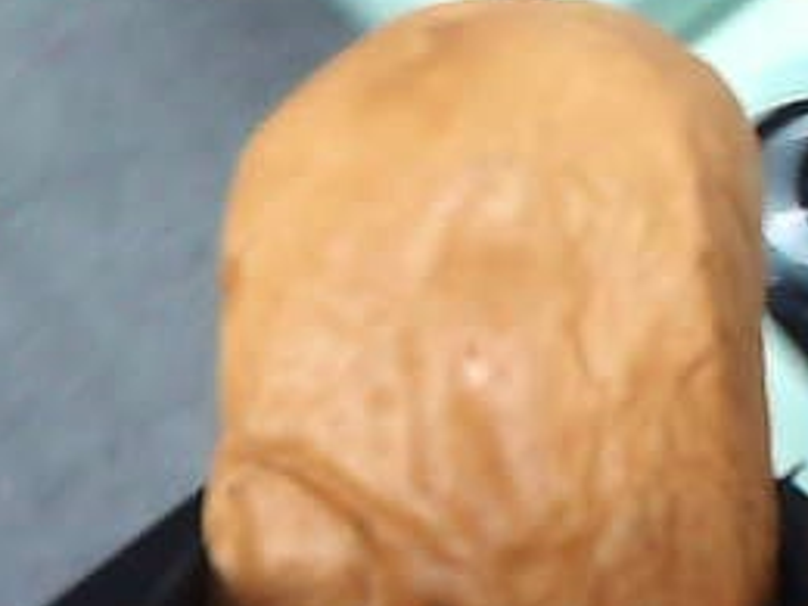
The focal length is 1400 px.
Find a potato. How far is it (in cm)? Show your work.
Position in the image: (495, 480)
Edges: (209, 474), (768, 467)
Apparent size = sqrt((768 - 209)^2 + (474 - 467)^2) = 559 px
True size: about 4.4 cm
Distance from the camera = focal length * true size / apparent size = 1400 * 4.4 / 559 = 11.0 cm
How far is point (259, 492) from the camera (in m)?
0.11
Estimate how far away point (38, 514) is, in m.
0.33
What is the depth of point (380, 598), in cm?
10.0
